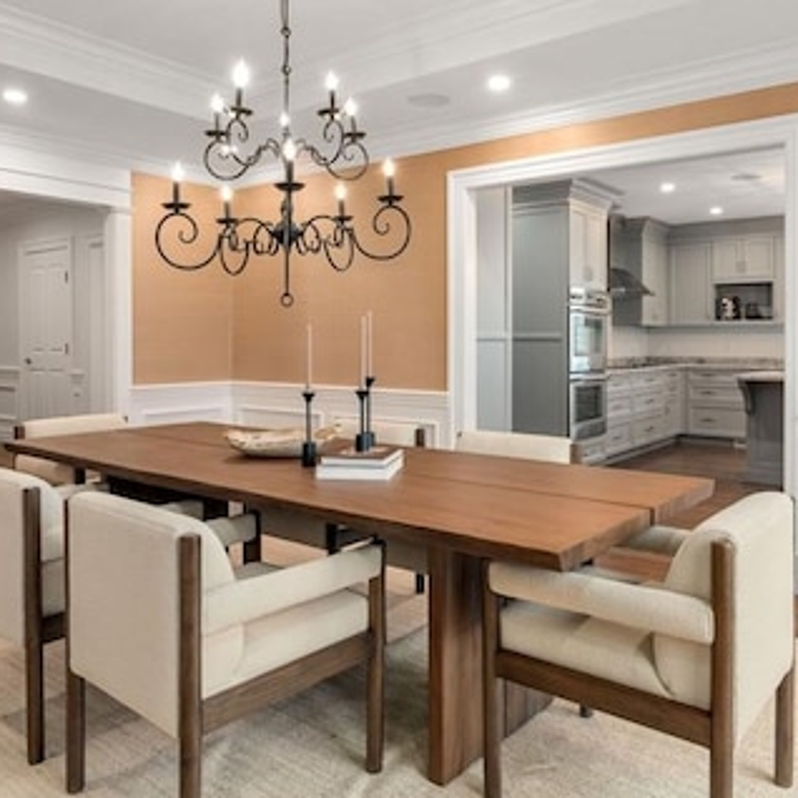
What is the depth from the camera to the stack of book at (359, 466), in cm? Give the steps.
Opposite edges: (316, 464), (403, 464)
Physical size across the line of sight ≈ 28.4 cm
Size in pixels = 403 - 316 = 87 px
Focal length ≈ 760 px
Distance from the camera = focal length * physical size / size in pixels = 760 * 28.4 / 87 = 248.1 cm
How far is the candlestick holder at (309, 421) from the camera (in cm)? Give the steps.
Opposite edges: (309, 385), (309, 467)
Physical size across the line of sight ≈ 29.3 cm
Size in pixels = 467 - 385 = 82 px
Distance from the camera = focal length * physical size / size in pixels = 760 * 29.3 / 82 = 271.6 cm
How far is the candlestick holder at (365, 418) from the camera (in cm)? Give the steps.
Opposite edges: (365, 375), (365, 451)
Physical size across the line of sight ≈ 27.5 cm
Size in pixels = 451 - 375 = 76 px
Distance from the camera = focal length * physical size / size in pixels = 760 * 27.5 / 76 = 275.0 cm
